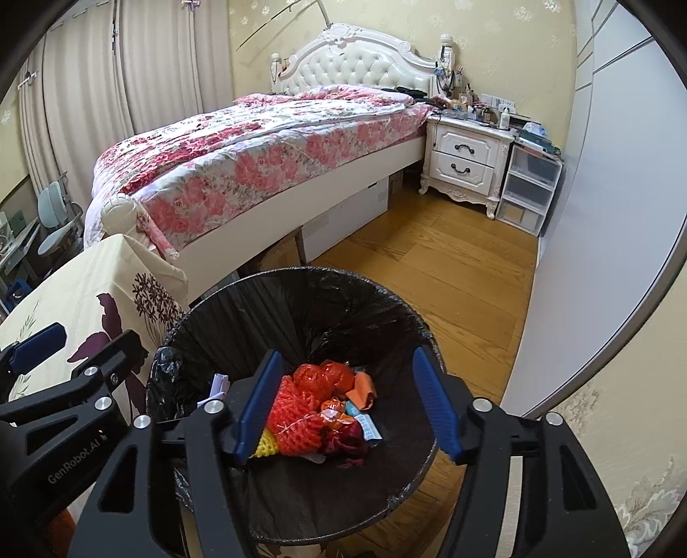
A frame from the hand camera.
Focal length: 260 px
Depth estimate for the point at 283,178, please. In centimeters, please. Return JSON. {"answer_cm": 78.6}
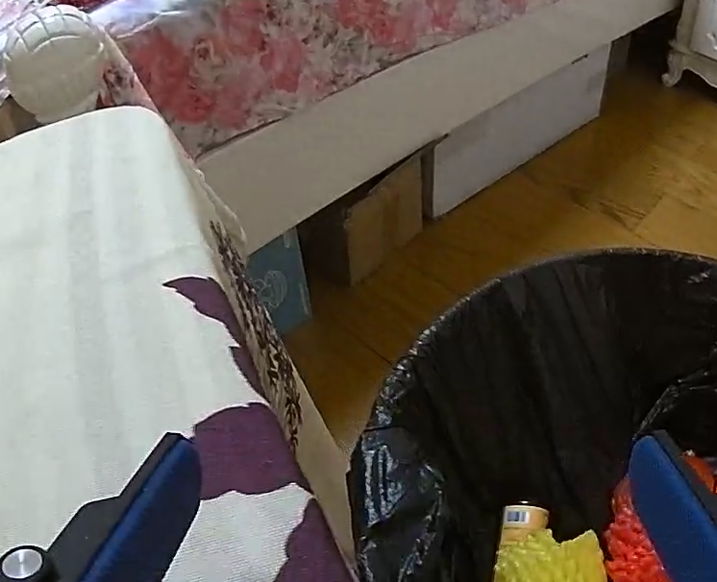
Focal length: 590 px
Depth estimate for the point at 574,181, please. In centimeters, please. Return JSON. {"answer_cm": 125.2}
